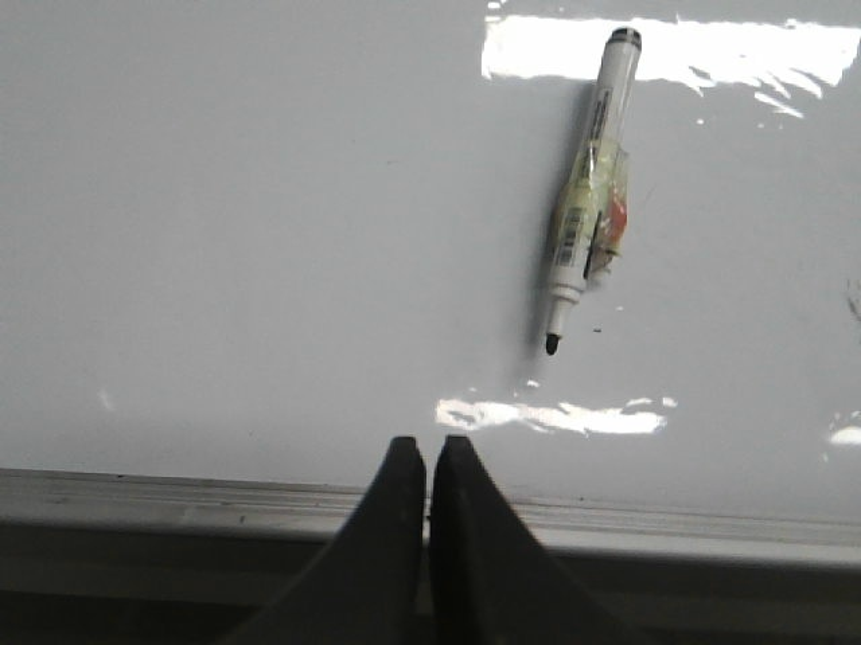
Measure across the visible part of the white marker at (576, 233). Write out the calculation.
Actual span ≈ 13.5 cm
Edge pixels: (547, 350), (628, 28)
Span in pixels = √((628 − 547)² + (350 − 28)²) = 332 px
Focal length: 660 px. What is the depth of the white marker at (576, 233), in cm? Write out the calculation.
Depth = focal length × actual span ÷ span in pixels = 660 × 13.5 ÷ 332 = 26.8 cm
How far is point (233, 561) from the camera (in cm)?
23.8
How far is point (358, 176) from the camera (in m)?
0.278
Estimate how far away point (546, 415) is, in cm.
26.7
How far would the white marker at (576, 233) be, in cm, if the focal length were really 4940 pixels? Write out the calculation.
Depth = focal length × actual span ÷ span in pixels = 4940 × 13.5 ÷ 332 = 200.9 cm
